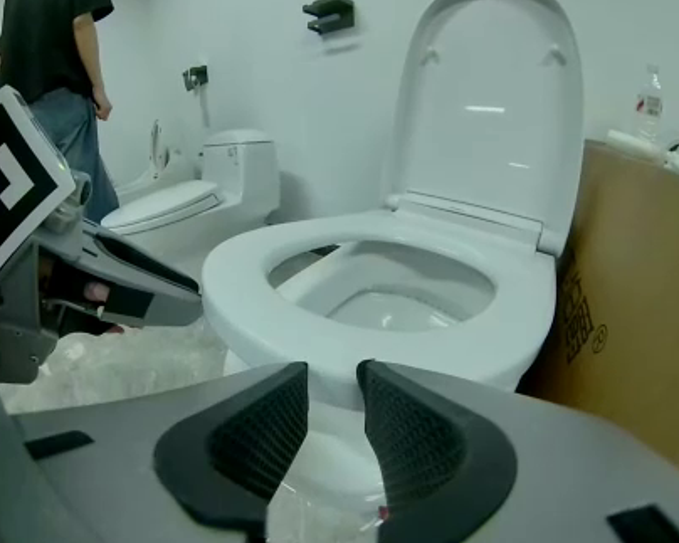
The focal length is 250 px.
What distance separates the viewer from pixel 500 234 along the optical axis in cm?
42.9

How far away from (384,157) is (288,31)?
71.9 centimetres

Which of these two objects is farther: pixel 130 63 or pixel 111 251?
pixel 130 63

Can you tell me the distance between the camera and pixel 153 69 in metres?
1.631

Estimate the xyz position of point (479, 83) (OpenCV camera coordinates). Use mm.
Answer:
(284, -367, 386)

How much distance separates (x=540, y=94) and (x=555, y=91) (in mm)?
29

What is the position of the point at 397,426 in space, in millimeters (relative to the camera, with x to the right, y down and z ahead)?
(21, 57, 86)

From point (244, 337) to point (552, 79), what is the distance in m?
0.596

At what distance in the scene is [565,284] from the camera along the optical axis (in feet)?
1.196

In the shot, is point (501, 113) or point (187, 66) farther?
point (187, 66)

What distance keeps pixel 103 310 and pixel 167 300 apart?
0.042 m

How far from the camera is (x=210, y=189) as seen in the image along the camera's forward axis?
0.863 m

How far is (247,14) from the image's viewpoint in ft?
2.768

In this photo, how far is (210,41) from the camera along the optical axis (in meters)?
1.067

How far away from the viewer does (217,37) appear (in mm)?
1025

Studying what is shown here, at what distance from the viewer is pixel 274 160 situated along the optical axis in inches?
38.58

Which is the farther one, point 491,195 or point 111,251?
point 491,195
